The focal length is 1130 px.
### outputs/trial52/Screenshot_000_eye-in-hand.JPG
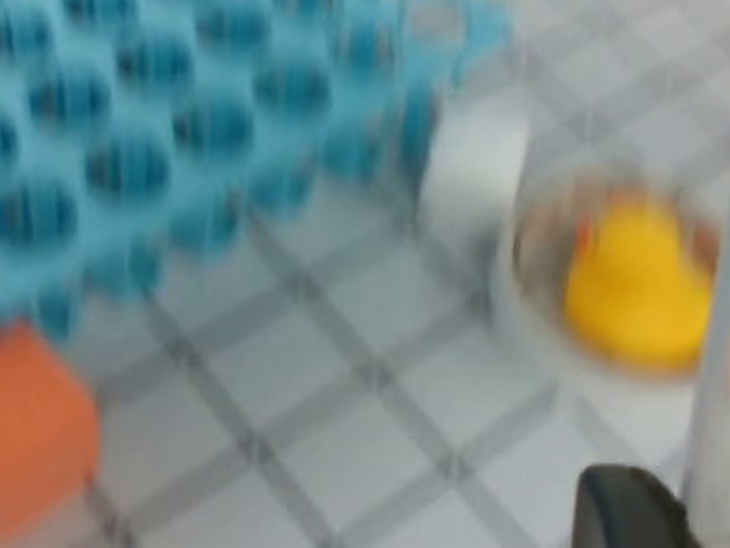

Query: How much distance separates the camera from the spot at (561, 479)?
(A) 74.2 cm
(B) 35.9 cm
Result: (B) 35.9 cm
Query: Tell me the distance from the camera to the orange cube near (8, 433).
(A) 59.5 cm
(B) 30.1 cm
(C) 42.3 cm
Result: (B) 30.1 cm
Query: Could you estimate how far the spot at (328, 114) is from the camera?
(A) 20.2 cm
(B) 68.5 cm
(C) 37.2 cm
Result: (C) 37.2 cm
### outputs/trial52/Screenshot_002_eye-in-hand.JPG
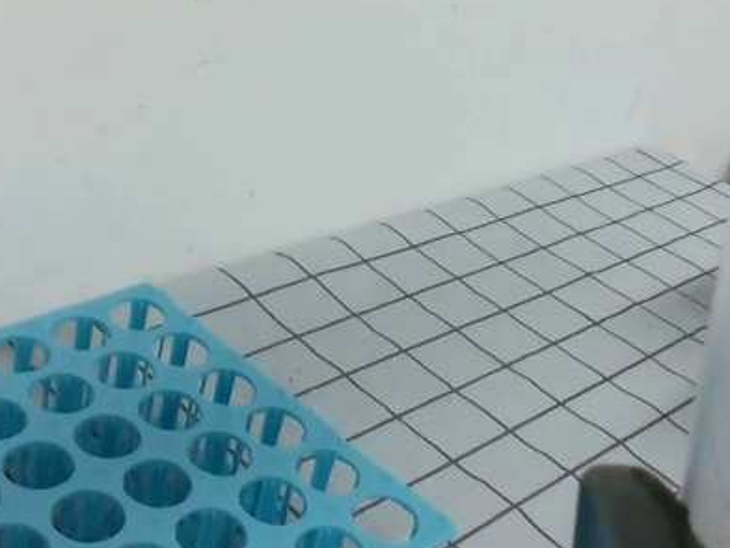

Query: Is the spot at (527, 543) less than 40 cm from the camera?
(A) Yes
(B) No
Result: (B) No
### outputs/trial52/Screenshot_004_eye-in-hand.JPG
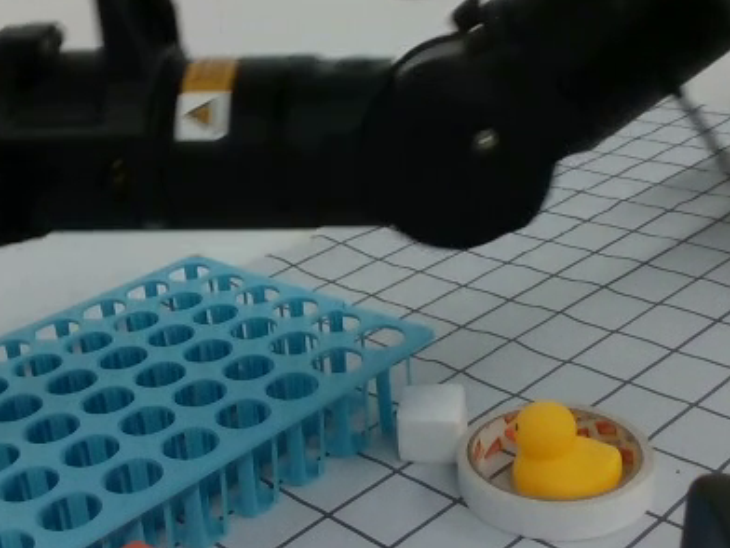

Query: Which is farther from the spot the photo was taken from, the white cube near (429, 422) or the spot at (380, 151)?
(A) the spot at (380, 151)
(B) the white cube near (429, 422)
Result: (B) the white cube near (429, 422)
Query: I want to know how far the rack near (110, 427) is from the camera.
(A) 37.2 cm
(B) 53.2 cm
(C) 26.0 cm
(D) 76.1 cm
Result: (B) 53.2 cm
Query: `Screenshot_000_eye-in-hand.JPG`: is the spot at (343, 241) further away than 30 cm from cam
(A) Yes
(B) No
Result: (A) Yes
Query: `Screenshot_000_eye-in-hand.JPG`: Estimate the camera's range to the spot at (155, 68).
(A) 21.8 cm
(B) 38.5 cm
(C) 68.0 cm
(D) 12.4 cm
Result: (B) 38.5 cm
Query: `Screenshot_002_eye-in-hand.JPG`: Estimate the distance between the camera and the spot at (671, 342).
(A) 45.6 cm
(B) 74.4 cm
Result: (B) 74.4 cm
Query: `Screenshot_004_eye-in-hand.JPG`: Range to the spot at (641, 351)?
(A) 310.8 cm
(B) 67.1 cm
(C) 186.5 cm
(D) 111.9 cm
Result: (B) 67.1 cm
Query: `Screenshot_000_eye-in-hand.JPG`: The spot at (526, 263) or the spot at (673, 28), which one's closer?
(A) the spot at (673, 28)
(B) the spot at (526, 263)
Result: (B) the spot at (526, 263)
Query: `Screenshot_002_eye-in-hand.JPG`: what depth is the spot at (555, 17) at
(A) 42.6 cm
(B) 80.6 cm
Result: (B) 80.6 cm
